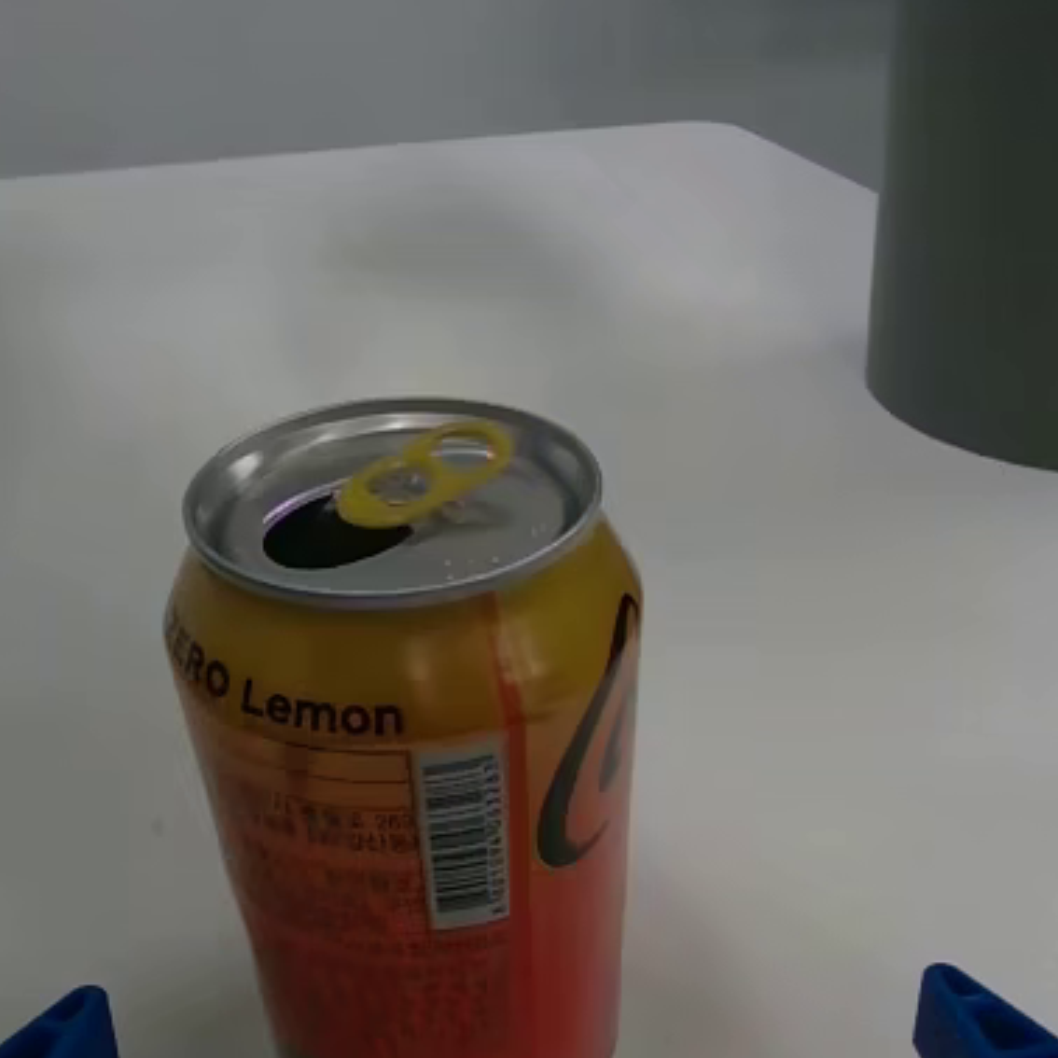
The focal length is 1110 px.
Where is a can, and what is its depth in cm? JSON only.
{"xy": [407, 701], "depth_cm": 12.7}
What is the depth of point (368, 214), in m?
0.710
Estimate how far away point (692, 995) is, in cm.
22.7
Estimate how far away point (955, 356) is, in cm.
41.2
